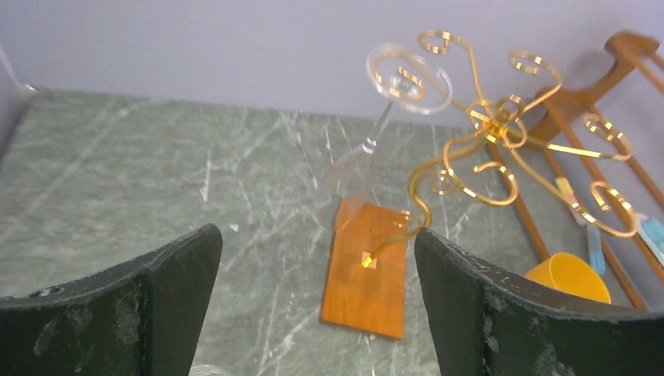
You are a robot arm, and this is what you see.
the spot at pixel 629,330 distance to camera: 4.5 cm.
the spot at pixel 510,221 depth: 68.7 cm.
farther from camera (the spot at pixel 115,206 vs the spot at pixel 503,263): The spot at pixel 503,263.
